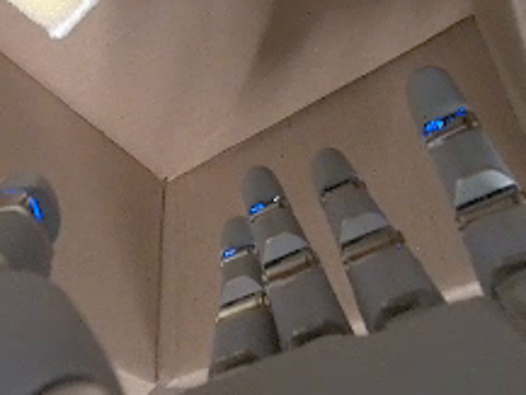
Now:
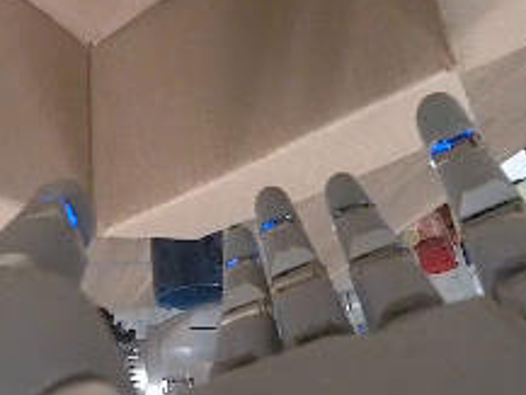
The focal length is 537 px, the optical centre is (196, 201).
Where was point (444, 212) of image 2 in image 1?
out of view
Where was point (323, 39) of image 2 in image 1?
[419, 206]
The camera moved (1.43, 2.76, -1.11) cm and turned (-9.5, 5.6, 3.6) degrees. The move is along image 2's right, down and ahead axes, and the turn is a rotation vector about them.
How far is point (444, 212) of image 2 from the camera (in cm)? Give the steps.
In image 1: out of view, so can't triangulate
Estimated depth ~ 105.5 cm
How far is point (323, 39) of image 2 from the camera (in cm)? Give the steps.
In image 1: (419, 206)
Lens distortion: small, but non-square pixels can throw off triangulation
Estimated depth ~ 26.0 cm
